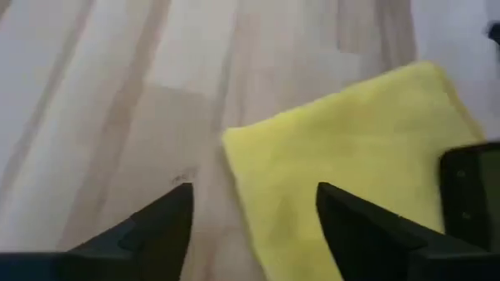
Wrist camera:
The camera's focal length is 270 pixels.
the yellow cloth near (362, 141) from fingertips, gripper axes ... 3 in right, then 0 in up, then 2 in forward
the black smartphone left/right of gripper ... Right
depth of the black smartphone ... 6 in
